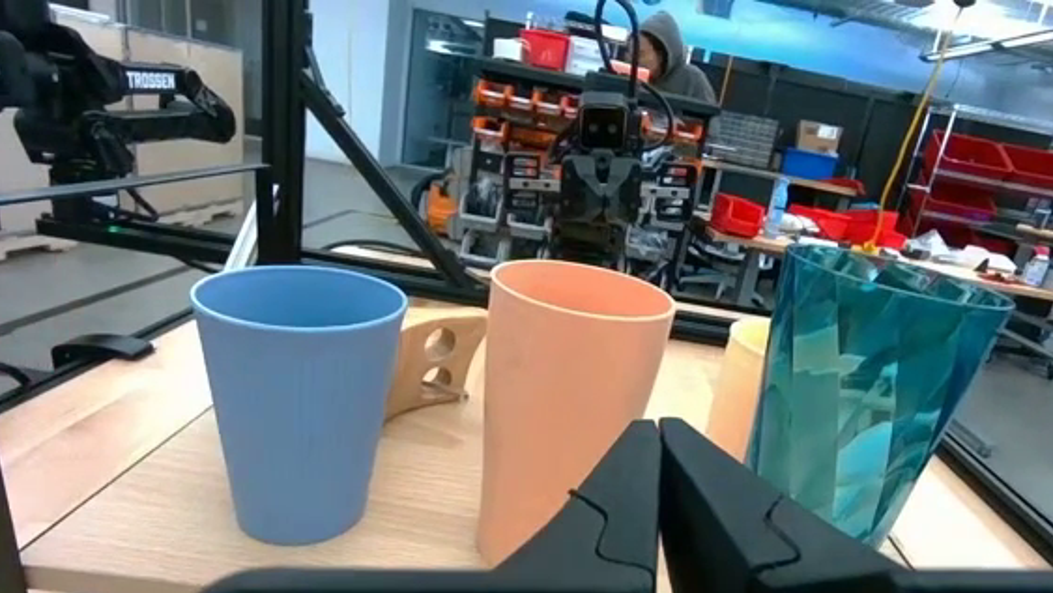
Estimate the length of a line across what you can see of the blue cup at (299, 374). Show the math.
True span: about 12.4 cm
Edges: (299, 266), (299, 543)
Apparent span = 543 - 266 = 277 px
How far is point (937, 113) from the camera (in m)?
4.301
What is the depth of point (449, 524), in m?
0.288
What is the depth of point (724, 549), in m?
0.066
